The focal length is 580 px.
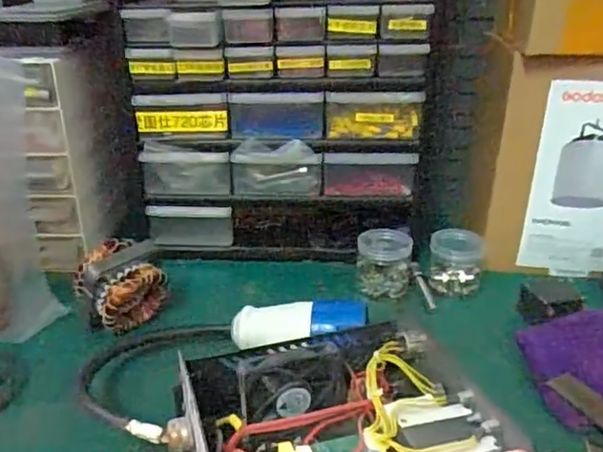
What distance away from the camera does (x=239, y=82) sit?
26.88 inches

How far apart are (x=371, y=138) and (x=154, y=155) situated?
270 millimetres

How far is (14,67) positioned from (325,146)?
0.36 metres

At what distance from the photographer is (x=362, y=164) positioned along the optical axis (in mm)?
732

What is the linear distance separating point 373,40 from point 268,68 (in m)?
0.12

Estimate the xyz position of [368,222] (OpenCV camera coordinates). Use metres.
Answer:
(0.091, -0.005, 0.806)

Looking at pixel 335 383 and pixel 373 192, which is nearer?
pixel 335 383

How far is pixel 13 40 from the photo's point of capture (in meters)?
0.66

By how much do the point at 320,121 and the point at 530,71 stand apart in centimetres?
23.7

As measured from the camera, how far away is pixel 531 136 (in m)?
0.69

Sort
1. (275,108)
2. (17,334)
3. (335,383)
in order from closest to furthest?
(335,383) < (17,334) < (275,108)

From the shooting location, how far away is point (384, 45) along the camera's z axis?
663 millimetres

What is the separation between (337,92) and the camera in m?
0.69

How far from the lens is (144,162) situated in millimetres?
729

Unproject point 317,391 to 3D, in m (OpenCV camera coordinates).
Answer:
(0.012, 0.134, 0.473)

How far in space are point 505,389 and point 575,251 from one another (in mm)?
253

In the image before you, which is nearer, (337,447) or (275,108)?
(337,447)

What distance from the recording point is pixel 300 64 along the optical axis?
2.210ft

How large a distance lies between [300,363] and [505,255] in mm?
402

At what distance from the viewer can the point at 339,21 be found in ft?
2.14

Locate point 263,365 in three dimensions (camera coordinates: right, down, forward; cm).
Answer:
(-2.9, 10.7, 44.5)

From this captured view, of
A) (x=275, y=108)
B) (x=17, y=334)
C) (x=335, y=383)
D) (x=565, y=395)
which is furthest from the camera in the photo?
(x=275, y=108)

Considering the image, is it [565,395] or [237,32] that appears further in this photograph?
[237,32]
